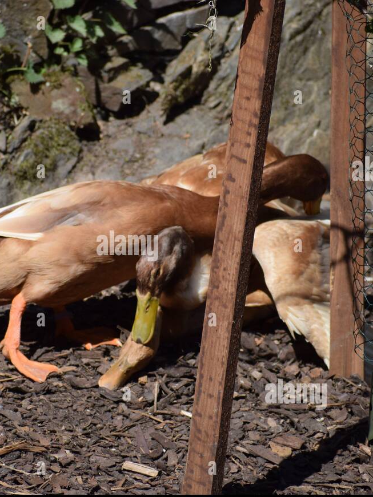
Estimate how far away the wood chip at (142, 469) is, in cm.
342.2
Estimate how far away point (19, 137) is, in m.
5.926
